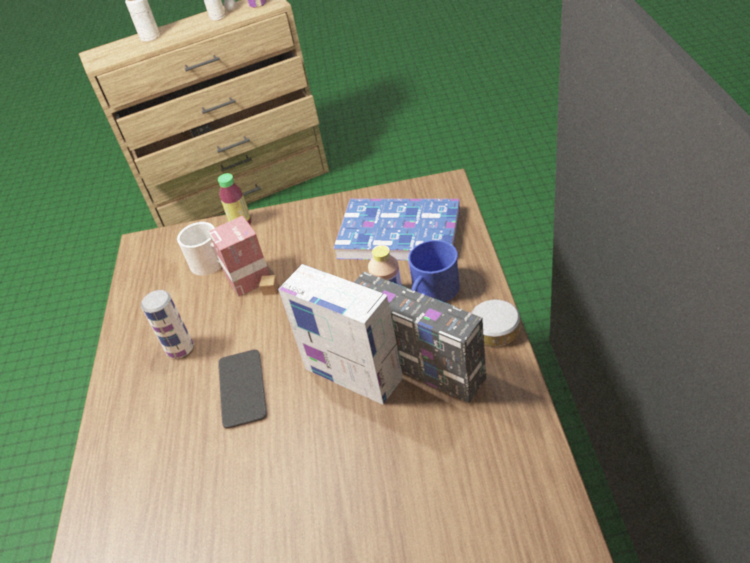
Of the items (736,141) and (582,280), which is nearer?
(736,141)

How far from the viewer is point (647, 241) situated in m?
1.180

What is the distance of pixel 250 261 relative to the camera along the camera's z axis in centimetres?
137.4

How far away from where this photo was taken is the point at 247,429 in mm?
1174

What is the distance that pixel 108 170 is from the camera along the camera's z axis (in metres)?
3.108

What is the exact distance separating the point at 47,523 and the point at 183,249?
0.961 meters

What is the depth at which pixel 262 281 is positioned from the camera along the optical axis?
1.390 metres

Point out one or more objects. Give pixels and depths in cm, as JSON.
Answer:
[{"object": "can", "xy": [167, 324], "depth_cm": 124.7}]

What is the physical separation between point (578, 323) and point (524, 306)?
473 mm

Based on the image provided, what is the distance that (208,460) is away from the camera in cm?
114.2

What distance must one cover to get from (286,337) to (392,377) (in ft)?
0.809

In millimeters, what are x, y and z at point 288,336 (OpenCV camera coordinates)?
(-159, 102, 1311)

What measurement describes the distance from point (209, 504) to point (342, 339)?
32.4 cm

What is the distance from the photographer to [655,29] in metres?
1.024

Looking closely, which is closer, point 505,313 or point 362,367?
point 362,367

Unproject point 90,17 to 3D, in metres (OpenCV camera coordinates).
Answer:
(-1.789, -1.660, 4.453)

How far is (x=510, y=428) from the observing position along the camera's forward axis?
1.103 meters

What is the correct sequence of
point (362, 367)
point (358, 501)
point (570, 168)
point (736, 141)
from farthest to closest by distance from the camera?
point (570, 168)
point (362, 367)
point (358, 501)
point (736, 141)
